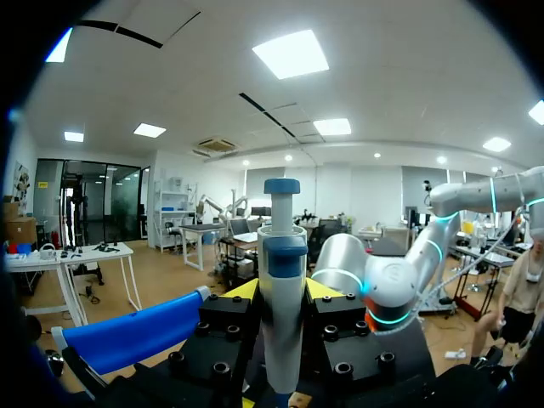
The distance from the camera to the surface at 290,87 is 1841 mm.
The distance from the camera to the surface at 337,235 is 360 mm.
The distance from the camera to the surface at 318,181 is 5339 mm.
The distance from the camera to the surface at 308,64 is 1314 mm.
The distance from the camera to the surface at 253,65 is 1400 mm.
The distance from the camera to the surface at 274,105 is 2307 mm.
